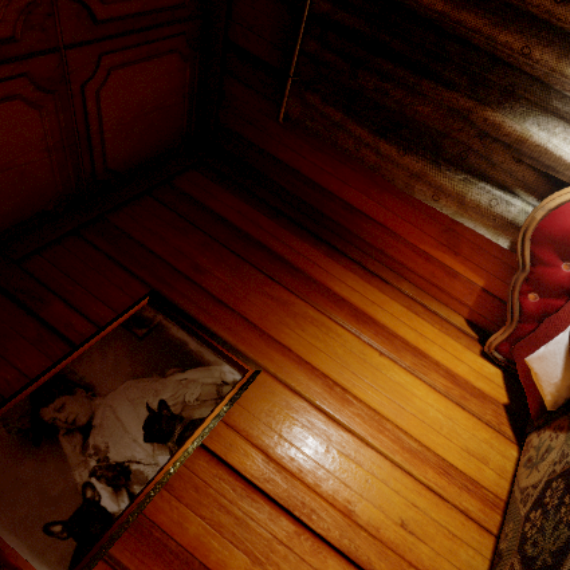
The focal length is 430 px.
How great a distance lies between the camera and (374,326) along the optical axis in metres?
2.21

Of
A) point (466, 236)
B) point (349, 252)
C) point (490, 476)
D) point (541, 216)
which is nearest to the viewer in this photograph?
point (541, 216)

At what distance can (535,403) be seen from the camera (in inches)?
72.2

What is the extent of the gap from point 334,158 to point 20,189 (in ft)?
4.83

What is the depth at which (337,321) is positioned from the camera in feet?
7.14

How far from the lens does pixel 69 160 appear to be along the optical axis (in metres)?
2.06

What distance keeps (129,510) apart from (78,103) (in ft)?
5.39

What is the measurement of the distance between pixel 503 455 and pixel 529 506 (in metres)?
0.39

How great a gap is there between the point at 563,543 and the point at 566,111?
147cm

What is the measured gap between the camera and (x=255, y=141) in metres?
2.55

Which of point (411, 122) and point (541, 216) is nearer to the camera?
point (541, 216)

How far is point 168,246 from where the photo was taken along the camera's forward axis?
224 centimetres

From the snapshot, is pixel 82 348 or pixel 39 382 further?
pixel 82 348

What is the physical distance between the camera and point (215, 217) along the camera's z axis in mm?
2450

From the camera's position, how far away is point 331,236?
257 centimetres

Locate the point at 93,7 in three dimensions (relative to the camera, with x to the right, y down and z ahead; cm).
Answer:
(-73, -107, 174)

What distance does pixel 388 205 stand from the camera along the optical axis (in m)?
2.27

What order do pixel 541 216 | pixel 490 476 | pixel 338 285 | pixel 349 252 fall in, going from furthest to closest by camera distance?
pixel 349 252 → pixel 338 285 → pixel 490 476 → pixel 541 216

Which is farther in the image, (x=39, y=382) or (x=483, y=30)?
(x=39, y=382)

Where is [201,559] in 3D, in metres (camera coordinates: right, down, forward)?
(-0.27, 0.91, 1.42)

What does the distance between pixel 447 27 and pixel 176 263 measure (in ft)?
5.07

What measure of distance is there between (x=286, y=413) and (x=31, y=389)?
96cm

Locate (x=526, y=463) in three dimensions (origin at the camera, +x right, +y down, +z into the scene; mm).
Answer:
(1024, 756, 1728)
